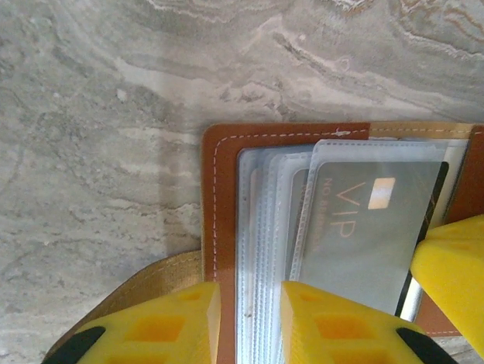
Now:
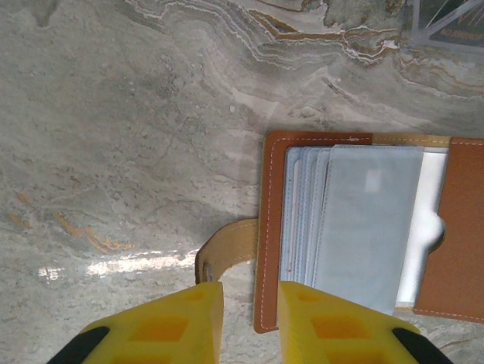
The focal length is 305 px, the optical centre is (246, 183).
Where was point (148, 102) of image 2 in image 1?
out of view
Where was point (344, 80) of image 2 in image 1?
[310, 37]
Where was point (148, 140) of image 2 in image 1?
out of view
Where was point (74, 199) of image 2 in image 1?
out of view
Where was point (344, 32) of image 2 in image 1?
out of view
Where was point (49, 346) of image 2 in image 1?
out of view
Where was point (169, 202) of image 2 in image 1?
[41, 246]
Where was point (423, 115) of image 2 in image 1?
[432, 86]
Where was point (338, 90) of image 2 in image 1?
[302, 54]
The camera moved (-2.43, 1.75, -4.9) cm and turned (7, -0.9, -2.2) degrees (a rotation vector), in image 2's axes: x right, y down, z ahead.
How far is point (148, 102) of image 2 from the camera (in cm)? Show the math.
Match in image 1: out of view, so can't triangulate
Depth ≈ 11.9 cm
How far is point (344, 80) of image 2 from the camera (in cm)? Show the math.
Match in image 1: (310, 37)
Lens distortion: small
Without the rotation = (310, 37) rotated by (-7, 0.9, 2.2) degrees = (316, 83)
Shift in x = 316 − 344 = -28 px
Pixels from centre = 316 − 246 = 70 px
Depth = (focal length × move right − pixels from centre × move ahead) ÷ shift = (305 × (-2.43) − 70 × (-4.9)) ÷ (-28) = (-741.15 − (-343)) ÷ (-28) = -398.15 ÷ (-28) = 14.2 cm
